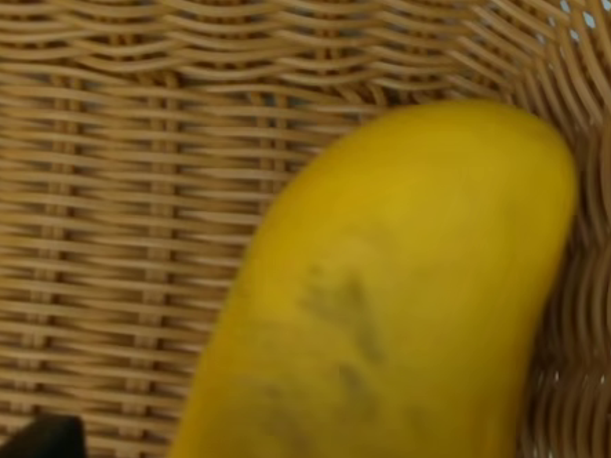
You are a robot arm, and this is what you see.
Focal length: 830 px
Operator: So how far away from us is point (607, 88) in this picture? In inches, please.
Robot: 6.4 in.
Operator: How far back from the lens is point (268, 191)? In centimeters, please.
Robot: 19.8 cm.
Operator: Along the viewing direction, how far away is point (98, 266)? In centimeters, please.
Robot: 19.9 cm.
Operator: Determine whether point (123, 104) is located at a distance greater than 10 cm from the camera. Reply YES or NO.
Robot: YES.
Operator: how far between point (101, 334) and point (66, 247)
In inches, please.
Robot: 0.9 in.
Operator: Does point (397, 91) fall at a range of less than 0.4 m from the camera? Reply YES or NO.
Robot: YES.
